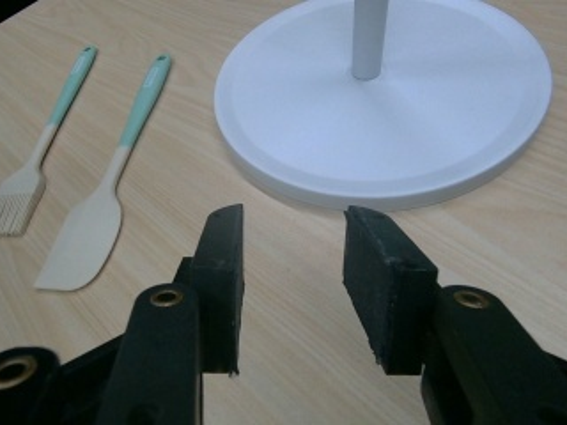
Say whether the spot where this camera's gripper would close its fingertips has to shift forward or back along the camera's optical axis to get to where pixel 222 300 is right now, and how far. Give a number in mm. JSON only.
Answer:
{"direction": "back", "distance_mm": 38}

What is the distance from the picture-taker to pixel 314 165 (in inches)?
8.69

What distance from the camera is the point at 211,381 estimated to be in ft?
0.567

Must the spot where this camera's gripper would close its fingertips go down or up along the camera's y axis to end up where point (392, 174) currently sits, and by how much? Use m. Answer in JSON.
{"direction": "up", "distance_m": 0.027}

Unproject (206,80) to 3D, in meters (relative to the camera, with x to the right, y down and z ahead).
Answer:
(-0.060, -0.102, 0.296)

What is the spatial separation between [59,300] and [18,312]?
0.024 metres

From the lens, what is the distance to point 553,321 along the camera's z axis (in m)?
0.169

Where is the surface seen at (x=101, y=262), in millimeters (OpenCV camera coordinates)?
(-104, 29, 215)

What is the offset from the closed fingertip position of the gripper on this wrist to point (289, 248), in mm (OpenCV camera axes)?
(1, 13, 92)

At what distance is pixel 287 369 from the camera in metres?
0.172

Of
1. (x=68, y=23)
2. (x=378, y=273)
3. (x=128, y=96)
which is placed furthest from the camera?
(x=68, y=23)

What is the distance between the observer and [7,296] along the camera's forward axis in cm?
21.2

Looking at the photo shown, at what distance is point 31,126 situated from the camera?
29.8cm

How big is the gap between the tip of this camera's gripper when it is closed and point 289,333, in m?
0.084

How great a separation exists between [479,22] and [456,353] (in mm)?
280

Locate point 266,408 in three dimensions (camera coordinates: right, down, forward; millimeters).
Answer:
(-7, 84, 164)

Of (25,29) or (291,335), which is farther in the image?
(25,29)

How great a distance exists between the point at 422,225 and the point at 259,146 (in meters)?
0.103

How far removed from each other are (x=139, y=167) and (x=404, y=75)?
185 mm

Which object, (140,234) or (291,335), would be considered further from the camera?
(140,234)

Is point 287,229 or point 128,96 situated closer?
point 287,229

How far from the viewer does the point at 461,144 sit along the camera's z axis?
0.701 feet

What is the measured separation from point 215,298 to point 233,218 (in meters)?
0.027

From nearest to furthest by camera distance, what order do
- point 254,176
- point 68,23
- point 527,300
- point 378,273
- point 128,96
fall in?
point 378,273 → point 527,300 → point 254,176 → point 128,96 → point 68,23

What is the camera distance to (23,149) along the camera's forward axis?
0.929ft

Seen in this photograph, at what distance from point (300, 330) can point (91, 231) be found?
0.140m

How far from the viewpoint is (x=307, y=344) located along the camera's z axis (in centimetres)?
17.7
